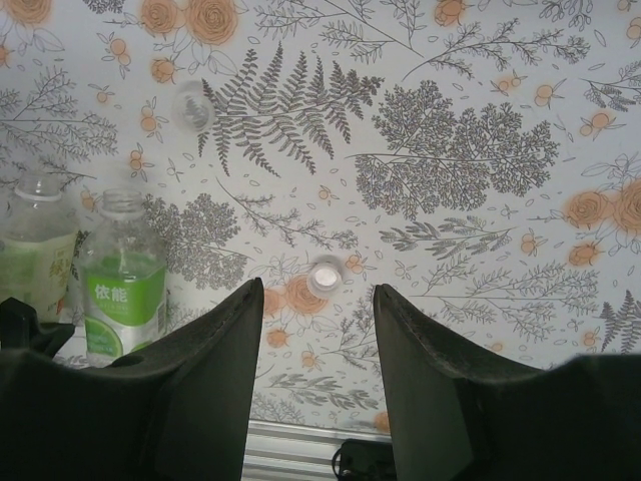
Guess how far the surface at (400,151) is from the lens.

The distance from the camera to the surface at (400,151) is 31.3 centimetres.

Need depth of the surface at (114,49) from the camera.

The distance between the lens and the surface at (114,49) is 30.9 centimetres.

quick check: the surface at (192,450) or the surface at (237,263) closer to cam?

Between the surface at (237,263) and the surface at (192,450), the nearer to the camera turns out to be the surface at (192,450).

